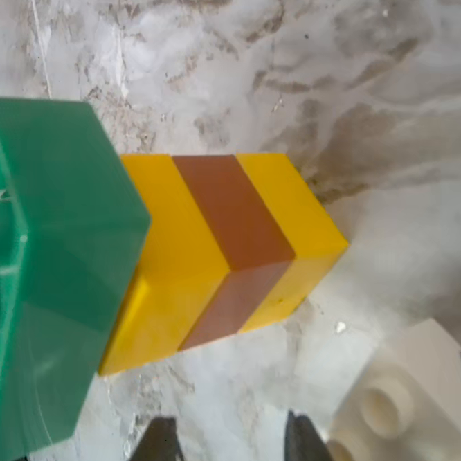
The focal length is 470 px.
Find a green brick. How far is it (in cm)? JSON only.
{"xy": [45, 231], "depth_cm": 6.2}
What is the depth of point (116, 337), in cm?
8.6
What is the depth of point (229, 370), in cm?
15.7
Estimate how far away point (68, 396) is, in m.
0.09
